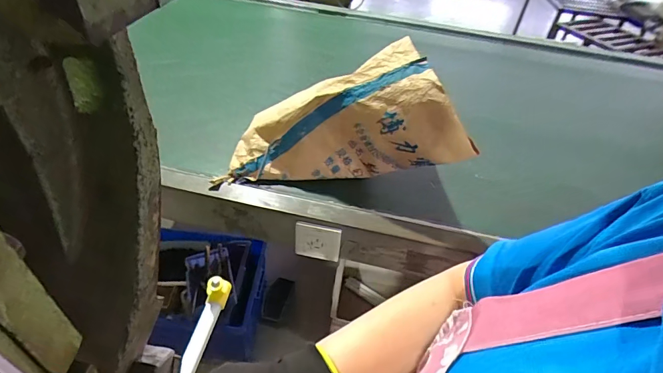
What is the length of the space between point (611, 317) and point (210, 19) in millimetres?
1175

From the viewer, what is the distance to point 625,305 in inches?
7.60

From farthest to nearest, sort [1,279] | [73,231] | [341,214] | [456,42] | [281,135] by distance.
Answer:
[456,42] > [281,135] > [341,214] > [73,231] > [1,279]

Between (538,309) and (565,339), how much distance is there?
0.89 inches

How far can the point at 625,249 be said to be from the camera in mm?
221

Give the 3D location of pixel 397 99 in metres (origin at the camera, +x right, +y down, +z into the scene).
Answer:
(0.120, -0.159, 0.727)

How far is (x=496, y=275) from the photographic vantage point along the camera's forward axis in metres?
0.34

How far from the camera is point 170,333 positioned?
3.945 feet

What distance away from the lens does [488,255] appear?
374mm

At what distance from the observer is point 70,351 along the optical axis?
144mm

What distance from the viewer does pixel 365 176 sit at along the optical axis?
2.813 ft

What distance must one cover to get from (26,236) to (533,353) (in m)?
0.25

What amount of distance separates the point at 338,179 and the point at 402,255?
21.0cm

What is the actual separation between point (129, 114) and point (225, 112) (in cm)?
96.4

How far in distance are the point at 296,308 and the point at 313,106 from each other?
118.8 centimetres

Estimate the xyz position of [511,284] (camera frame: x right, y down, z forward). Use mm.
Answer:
(144, 78, 318)

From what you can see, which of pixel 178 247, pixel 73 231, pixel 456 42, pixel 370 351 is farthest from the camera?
pixel 178 247

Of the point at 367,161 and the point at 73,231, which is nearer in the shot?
the point at 73,231

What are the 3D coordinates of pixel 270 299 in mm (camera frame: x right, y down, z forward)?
(-262, 482, 1702)

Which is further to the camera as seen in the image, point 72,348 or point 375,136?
point 375,136

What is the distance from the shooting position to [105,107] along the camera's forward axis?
15.1cm

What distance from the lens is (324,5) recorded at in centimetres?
164.7

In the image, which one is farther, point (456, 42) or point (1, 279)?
point (456, 42)
